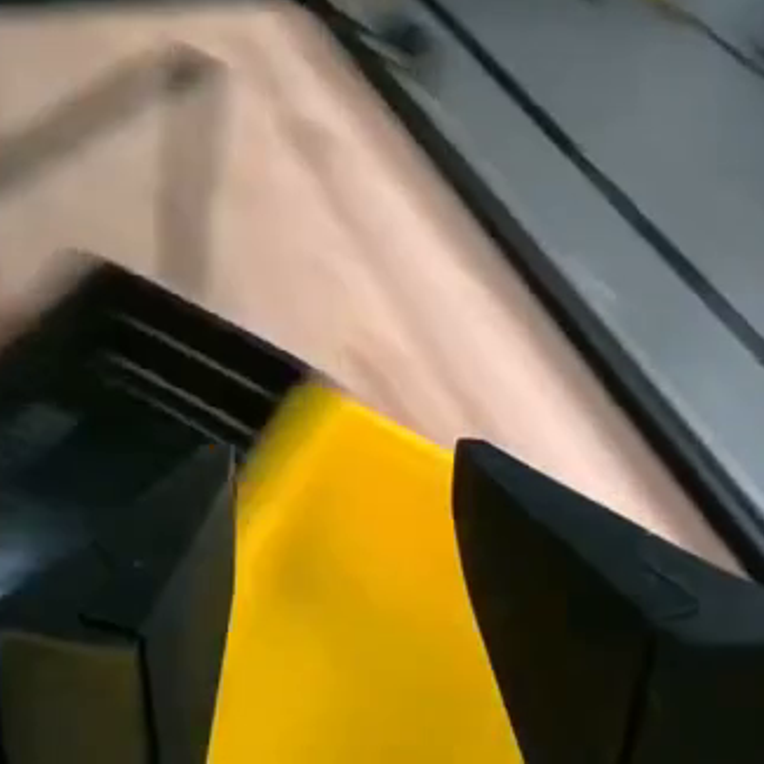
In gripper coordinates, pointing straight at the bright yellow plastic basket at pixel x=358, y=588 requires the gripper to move down.
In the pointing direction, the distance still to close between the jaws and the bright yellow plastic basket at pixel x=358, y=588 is 14.5 centimeters.
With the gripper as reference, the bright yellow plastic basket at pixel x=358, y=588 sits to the right.
